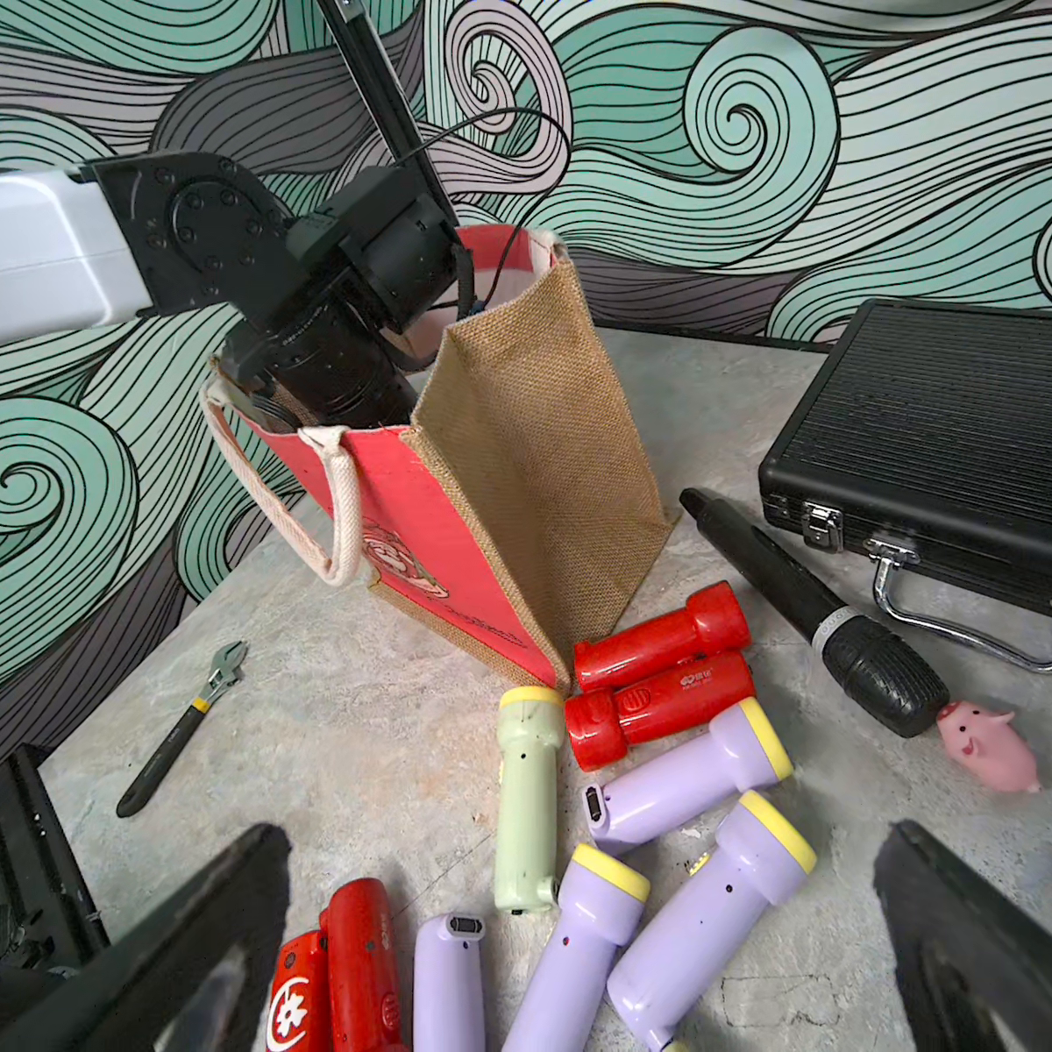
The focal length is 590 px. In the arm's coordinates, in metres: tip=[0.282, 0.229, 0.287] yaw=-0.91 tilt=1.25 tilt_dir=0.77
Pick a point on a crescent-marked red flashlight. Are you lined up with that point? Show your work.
Crescent-marked red flashlight: at (358, 911)
Spot straight below the gripper: (748, 1047)
Error right in the picture ≈ -0.221 m
Error up in the picture ≈ 0.060 m
Picture right, in the arm's axes = (cos(yaw), sin(yaw)) = (cos(-0.91), sin(-0.91)) = (0.614, -0.790)
Picture up, in the arm's axes = (-sin(yaw), cos(yaw)) = (0.790, 0.614)
Move = error right × picture right + error up × picture up = -0.221 × (0.614, -0.790) + 0.060 × (0.790, 0.614) = (-0.088, 0.211) m
New position = tip + move = (0.282, 0.229) + (-0.088, 0.211) = (0.194, 0.440) m
Length of the move = √((-0.088)² + 0.211²) = 0.229 m
Lined up (within 0.02 m)? 0.229 ≥ 0.02, so no
